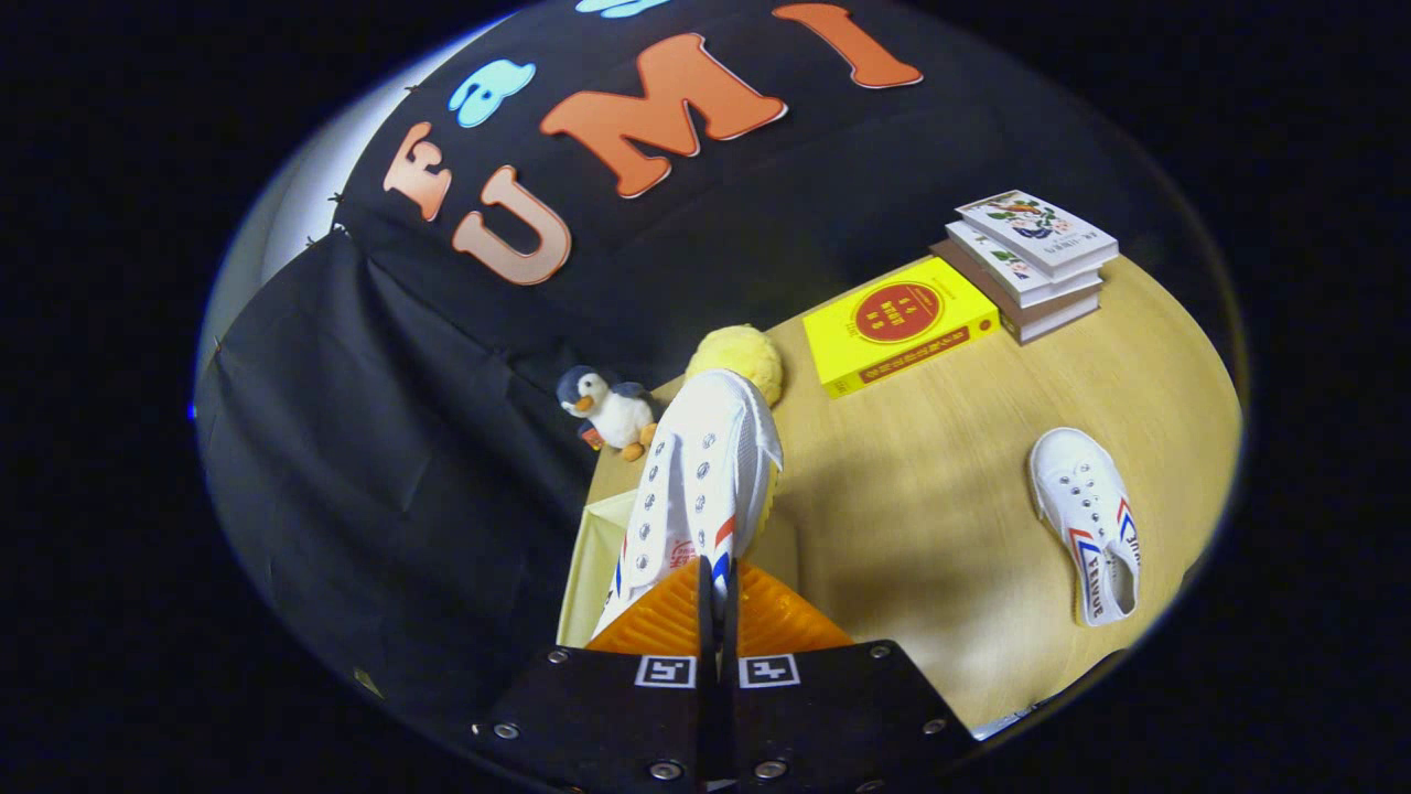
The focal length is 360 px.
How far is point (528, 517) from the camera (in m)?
0.863
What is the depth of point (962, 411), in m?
0.341
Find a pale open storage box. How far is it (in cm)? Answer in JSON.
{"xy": [589, 562], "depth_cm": 35.9}
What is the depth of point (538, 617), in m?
0.741
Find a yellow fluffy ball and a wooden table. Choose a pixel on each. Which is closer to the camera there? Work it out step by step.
Yellow fluffy ball: pixel (739, 358), depth ≈ 48.7 cm
Wooden table: pixel (926, 496), depth ≈ 31.4 cm
Comparison: 31.4 < 48.7
Closer to the camera: wooden table
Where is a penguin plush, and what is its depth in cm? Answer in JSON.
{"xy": [610, 410], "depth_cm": 63.5}
